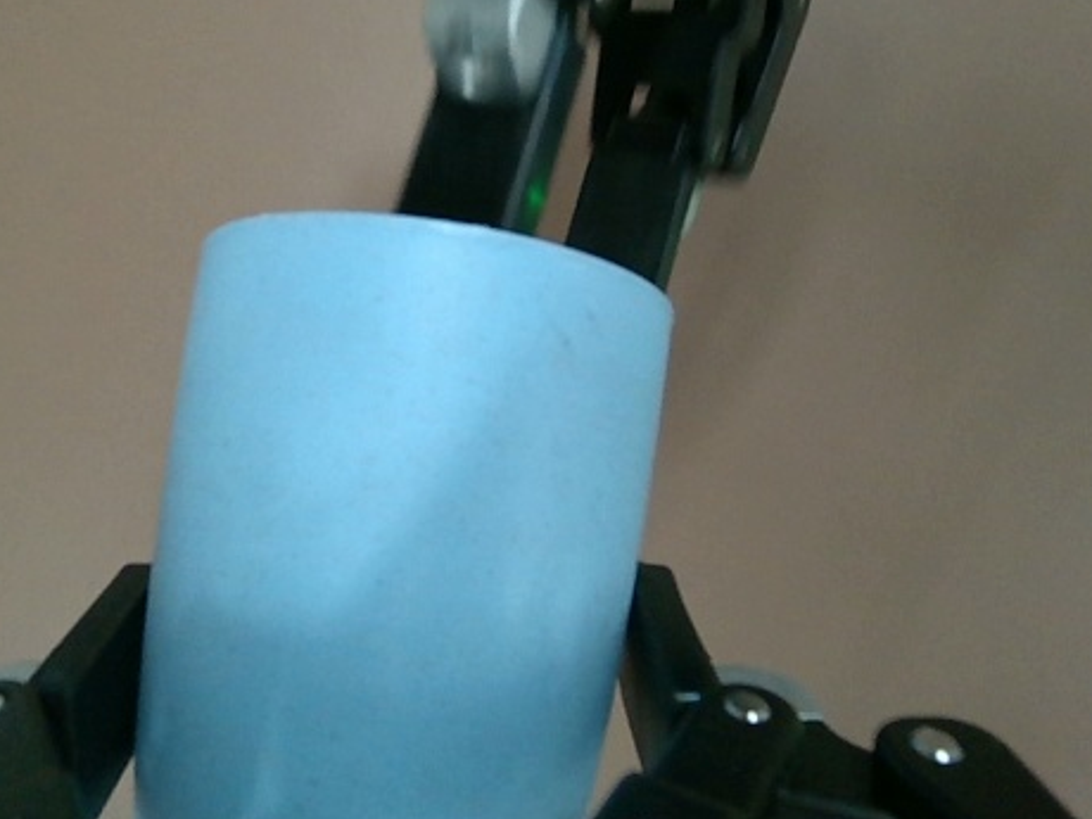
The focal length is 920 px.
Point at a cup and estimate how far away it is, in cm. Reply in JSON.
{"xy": [421, 411], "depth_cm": 12.8}
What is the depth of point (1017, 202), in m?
0.522
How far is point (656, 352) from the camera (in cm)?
14.5
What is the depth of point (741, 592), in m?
0.491
